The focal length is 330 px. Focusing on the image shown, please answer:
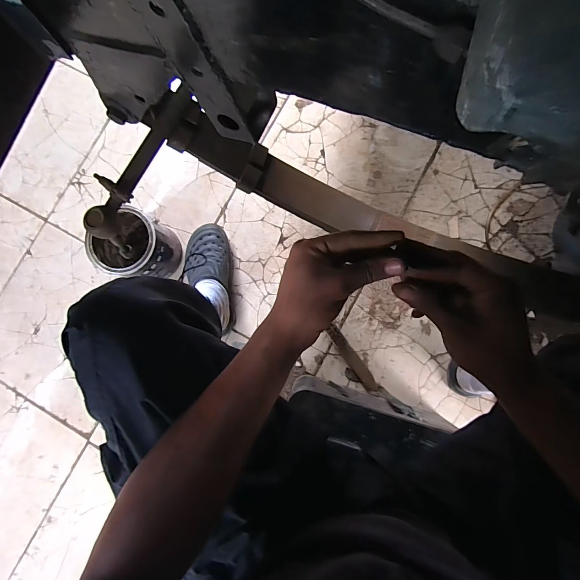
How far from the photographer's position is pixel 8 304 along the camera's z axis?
2.689 ft

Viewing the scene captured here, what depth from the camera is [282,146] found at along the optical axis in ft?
2.81

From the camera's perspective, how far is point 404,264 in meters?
0.28

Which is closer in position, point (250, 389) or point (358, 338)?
point (250, 389)

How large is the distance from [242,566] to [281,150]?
0.83 meters

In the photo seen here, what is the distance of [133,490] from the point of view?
0.905 ft

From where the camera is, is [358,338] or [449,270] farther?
[358,338]

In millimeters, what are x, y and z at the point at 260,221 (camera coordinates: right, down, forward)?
(-75, -176, 842)

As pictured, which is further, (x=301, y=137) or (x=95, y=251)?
(x=301, y=137)

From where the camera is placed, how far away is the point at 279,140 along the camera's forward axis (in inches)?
33.70

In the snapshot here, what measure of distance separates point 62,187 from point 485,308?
1022mm

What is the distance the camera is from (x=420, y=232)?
0.56 meters

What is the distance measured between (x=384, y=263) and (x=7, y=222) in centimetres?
111.4

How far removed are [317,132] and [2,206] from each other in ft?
2.97

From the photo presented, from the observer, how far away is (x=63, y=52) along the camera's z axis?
13.15 inches

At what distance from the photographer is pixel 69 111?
2.989 ft

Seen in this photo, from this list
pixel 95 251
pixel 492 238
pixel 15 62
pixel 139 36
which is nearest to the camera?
pixel 139 36

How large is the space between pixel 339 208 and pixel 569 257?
0.58 m

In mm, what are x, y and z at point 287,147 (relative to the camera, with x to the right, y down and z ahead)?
(-8, -372, 855)

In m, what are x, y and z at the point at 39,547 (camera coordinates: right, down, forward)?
(-0.574, 0.590, 0.751)

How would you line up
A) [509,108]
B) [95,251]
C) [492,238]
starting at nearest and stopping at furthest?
[509,108], [95,251], [492,238]

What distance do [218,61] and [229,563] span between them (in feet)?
1.60

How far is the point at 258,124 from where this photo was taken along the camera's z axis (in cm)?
37.9
